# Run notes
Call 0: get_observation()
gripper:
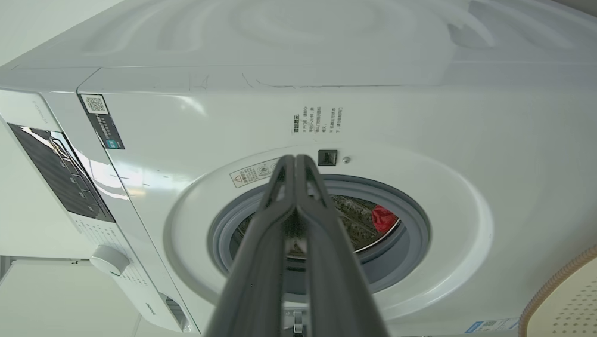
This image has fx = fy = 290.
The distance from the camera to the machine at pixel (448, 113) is 28.7 centimetres.
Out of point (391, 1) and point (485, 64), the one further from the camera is point (391, 1).
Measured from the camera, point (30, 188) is 111.2 centimetres away.
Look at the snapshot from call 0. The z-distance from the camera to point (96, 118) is 28.6 centimetres.
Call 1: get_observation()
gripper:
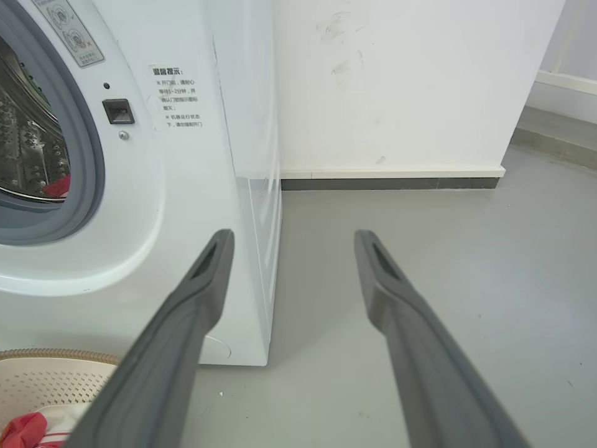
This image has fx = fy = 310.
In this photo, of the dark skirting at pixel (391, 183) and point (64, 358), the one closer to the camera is point (64, 358).
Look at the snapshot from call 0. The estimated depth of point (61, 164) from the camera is 33.6 centimetres.
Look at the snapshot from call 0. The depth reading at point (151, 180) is 34.3 centimetres.
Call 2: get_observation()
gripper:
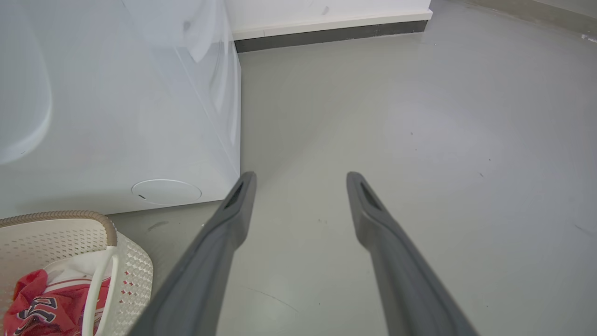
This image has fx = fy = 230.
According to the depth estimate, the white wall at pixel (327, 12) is 75.4 centimetres from the camera.
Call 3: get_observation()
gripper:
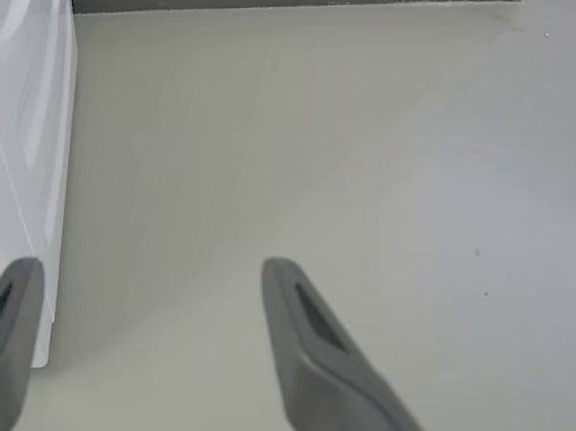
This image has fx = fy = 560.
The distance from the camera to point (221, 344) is 52.4 centimetres.
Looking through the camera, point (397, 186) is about 69.4 centimetres away.
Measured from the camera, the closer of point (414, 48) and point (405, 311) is point (405, 311).
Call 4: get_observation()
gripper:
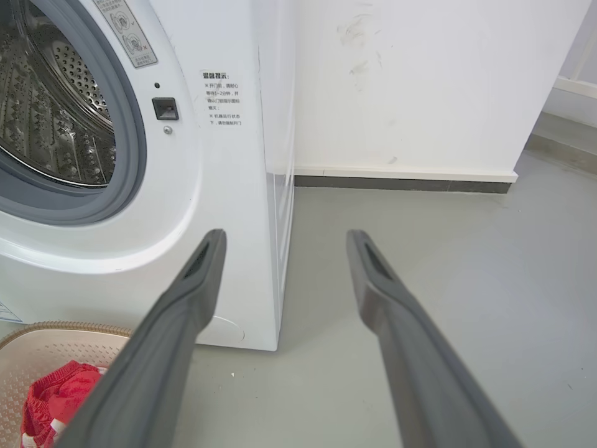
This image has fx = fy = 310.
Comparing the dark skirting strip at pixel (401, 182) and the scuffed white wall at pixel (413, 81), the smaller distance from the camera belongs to the scuffed white wall.
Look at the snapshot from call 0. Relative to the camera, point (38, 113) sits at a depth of 28.6 centimetres.
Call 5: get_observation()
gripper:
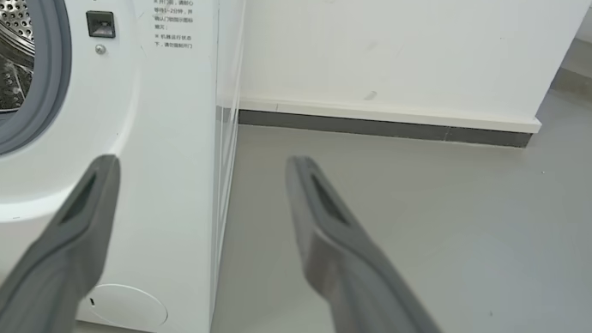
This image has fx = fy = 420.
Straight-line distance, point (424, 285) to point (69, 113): 64.0 centimetres.
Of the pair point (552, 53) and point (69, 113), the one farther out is point (552, 53).
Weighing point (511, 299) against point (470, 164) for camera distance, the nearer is point (511, 299).
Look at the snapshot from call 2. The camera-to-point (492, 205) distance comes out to 47.1 centimetres.
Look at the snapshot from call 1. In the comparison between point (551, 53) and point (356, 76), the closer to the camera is point (356, 76).
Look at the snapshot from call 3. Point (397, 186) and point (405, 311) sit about 16.8 centimetres from each other.
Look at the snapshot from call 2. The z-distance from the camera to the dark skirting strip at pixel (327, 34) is 81.3 centimetres.
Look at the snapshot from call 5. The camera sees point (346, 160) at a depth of 102.5 centimetres.
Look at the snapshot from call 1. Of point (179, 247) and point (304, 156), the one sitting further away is point (304, 156).
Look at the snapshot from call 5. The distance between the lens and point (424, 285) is 78.3 centimetres.
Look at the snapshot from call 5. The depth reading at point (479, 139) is 113.0 centimetres.
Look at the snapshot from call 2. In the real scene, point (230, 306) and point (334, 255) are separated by 20.5 centimetres, point to point.
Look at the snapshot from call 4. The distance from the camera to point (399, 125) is 89.2 centimetres.
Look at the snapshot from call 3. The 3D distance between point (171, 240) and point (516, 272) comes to 35.6 centimetres.
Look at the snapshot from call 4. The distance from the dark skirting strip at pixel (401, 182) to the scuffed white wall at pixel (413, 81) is 31.2 centimetres.
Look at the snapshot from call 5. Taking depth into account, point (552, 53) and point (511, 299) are 52.8 centimetres apart.
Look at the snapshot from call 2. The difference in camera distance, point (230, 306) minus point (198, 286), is 33.4 centimetres.
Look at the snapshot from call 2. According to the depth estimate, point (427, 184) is 50.7 centimetres from the camera.
